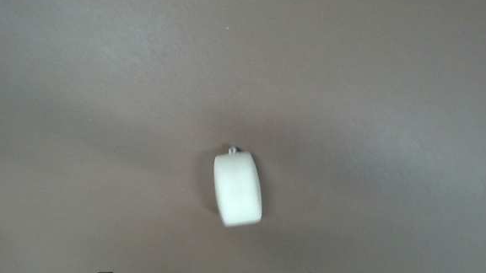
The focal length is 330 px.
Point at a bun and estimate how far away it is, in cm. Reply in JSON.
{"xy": [238, 190], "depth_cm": 26.9}
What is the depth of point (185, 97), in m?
0.286
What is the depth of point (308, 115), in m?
0.293
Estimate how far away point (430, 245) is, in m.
0.327
